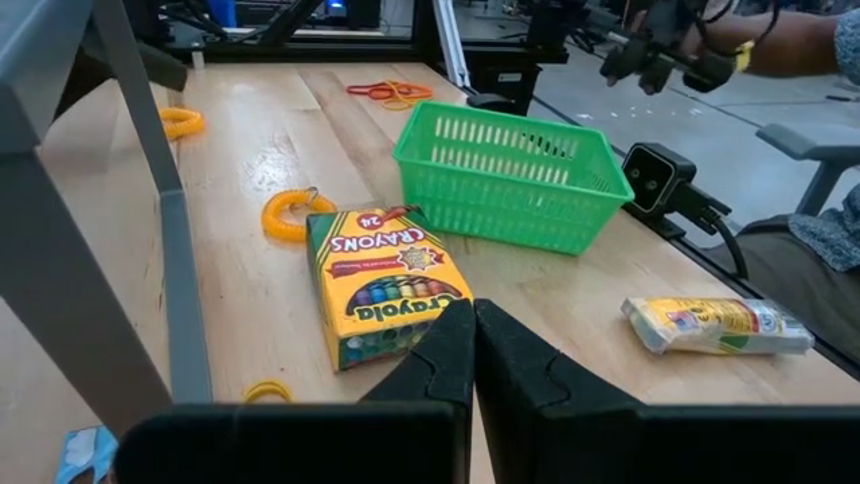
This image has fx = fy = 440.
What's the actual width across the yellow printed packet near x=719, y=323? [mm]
32mm.
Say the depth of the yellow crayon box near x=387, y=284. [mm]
222mm.
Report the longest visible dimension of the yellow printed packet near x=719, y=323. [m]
0.101m.
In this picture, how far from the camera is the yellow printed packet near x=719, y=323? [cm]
23.8cm.
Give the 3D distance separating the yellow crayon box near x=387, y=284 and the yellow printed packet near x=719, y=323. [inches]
7.2in.
